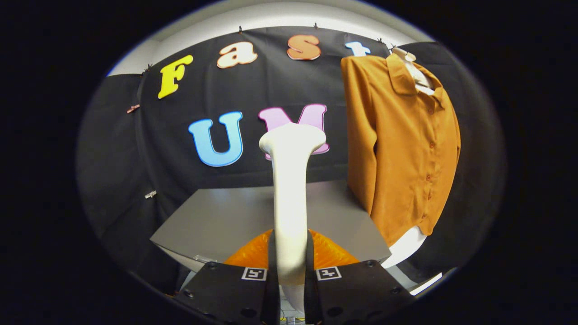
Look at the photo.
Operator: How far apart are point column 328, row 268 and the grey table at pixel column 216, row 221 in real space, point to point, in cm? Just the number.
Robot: 33.0
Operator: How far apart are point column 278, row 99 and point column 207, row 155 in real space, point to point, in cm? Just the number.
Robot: 52.8
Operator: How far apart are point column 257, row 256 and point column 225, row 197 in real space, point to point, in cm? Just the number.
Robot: 39.3
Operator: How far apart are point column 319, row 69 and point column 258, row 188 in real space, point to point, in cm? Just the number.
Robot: 79.4
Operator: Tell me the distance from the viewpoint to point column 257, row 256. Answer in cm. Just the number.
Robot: 8.7
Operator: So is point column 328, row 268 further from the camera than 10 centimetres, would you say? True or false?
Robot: false
